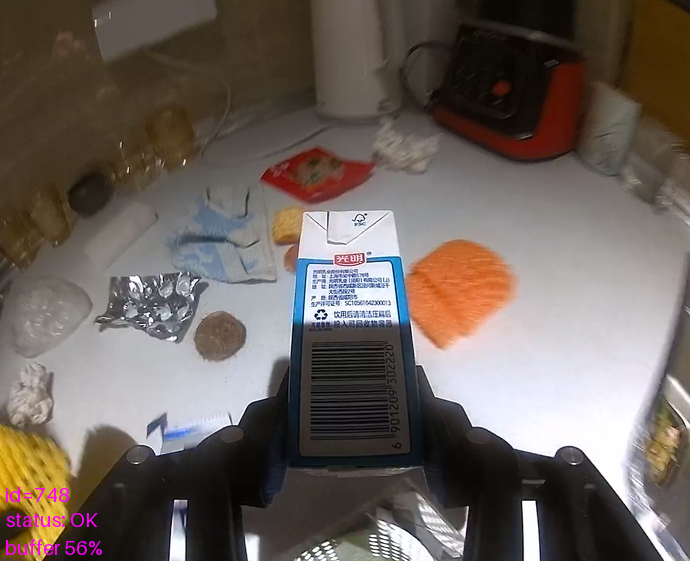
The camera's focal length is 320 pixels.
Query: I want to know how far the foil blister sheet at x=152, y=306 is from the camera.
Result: The depth is 25.7 centimetres.
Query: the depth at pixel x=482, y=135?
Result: Estimated at 38.5 centimetres.
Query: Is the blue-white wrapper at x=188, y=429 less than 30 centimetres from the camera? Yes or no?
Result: Yes
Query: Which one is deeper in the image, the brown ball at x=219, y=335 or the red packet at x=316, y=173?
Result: The red packet, it's more distant.
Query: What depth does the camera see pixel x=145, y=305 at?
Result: Around 25.9 centimetres.
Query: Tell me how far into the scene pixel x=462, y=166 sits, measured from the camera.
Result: Roughly 37.3 centimetres.
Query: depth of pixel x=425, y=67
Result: 45.0 centimetres or so.
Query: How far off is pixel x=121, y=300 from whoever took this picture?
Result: Depth: 26.3 centimetres.
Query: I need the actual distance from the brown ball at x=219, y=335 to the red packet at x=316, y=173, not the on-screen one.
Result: Estimated: 22.5 centimetres.
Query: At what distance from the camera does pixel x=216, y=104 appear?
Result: About 48.2 centimetres.
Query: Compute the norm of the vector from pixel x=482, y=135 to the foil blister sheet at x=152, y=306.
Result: The distance is about 44.8 centimetres.
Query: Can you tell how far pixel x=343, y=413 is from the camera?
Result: 8.7 centimetres from the camera.
